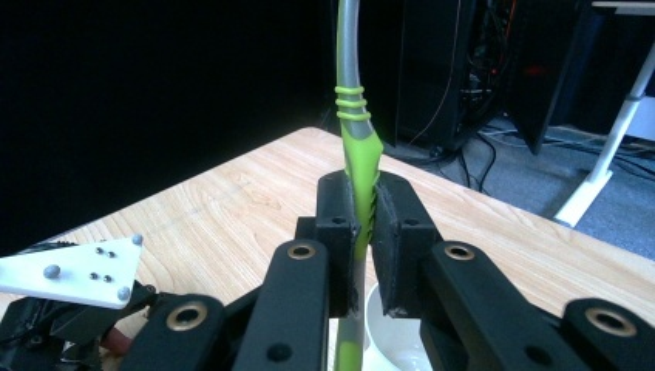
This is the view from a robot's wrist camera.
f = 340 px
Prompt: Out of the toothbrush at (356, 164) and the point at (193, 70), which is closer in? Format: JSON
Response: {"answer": "toothbrush at (356, 164)"}

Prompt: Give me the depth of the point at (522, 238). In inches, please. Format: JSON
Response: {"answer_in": 14.4}

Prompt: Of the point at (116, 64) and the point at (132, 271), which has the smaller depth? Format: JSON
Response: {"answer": "point at (132, 271)"}

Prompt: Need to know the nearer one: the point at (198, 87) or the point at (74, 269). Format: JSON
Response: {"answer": "point at (74, 269)"}

